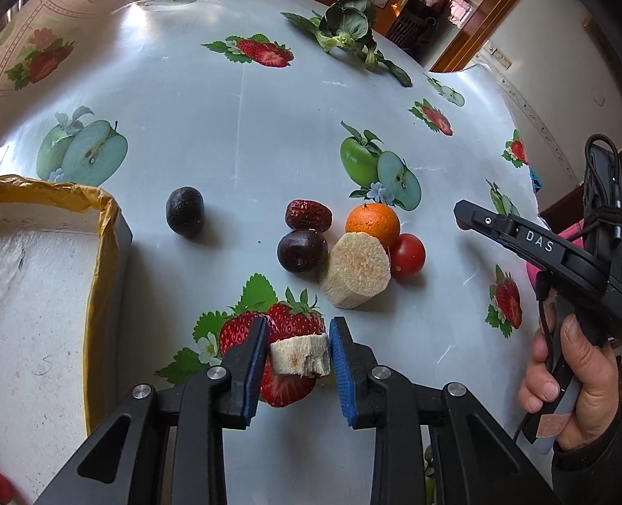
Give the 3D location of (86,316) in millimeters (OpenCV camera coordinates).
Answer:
(-84, 24, 66)

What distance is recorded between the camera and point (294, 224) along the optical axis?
0.499ft

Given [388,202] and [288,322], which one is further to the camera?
[388,202]

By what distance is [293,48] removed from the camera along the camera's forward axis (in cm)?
21.9

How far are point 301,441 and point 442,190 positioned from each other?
0.847ft

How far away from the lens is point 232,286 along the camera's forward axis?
13.5 centimetres

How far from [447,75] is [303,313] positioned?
574mm

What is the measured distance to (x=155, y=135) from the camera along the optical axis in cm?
14.0

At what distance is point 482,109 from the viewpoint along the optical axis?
0.369m

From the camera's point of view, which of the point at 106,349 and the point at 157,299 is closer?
the point at 106,349

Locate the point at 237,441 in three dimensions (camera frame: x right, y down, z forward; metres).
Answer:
(-0.037, 0.097, 0.100)

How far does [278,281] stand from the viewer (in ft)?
0.479

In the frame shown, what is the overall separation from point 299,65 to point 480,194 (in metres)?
0.270

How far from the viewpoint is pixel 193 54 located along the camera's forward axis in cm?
16.1

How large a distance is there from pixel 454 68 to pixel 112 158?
214.5 cm

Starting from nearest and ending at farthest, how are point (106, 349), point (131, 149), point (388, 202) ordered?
1. point (106, 349)
2. point (131, 149)
3. point (388, 202)

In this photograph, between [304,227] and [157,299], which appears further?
[304,227]

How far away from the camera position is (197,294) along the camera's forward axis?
0.126 m

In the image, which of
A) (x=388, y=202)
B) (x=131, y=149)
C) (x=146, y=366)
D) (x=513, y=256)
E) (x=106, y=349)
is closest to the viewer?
(x=106, y=349)

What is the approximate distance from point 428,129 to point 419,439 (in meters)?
0.333

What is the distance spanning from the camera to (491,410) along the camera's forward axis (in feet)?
0.502

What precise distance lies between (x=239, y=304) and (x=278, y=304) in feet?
0.074

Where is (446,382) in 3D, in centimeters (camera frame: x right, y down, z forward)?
(10.3, 9.6, 15.3)
